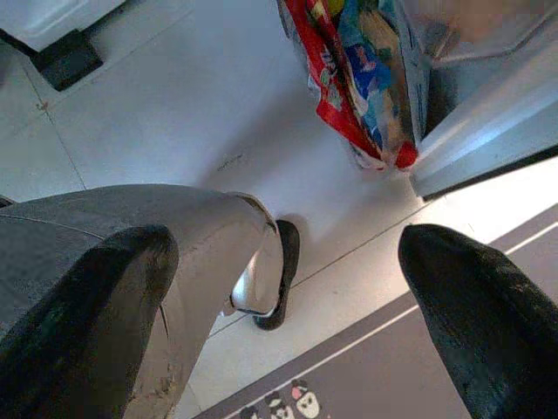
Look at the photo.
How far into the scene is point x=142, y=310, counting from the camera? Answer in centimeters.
8.3
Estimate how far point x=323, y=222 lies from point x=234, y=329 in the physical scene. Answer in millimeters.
252
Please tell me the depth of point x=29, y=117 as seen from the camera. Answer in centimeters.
72.7
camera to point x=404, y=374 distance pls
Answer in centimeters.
59.9
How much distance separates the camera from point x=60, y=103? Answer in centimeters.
71.4
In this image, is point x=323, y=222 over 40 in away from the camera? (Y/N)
N.
